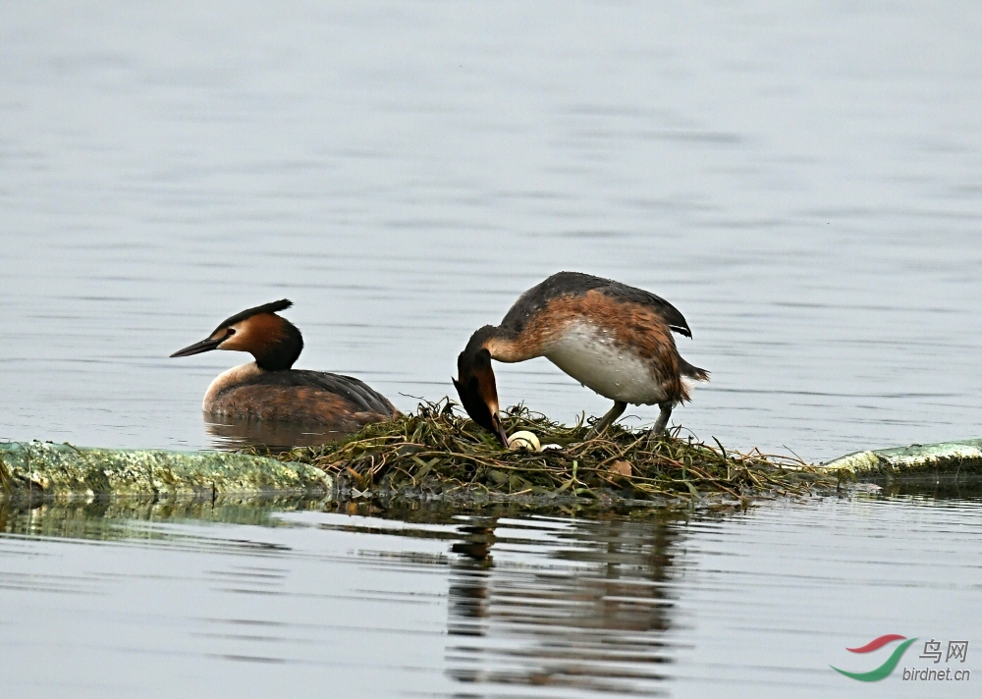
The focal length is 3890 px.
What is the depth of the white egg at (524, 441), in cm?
2003.9
